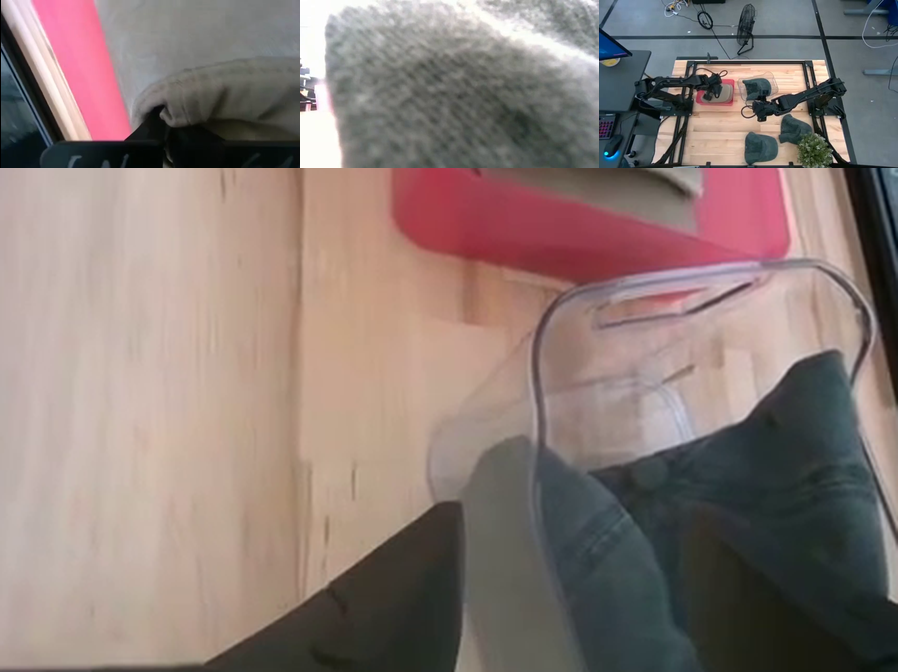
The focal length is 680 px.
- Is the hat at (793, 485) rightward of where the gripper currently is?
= Yes.
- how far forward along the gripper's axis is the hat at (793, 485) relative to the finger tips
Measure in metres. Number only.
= 0.139
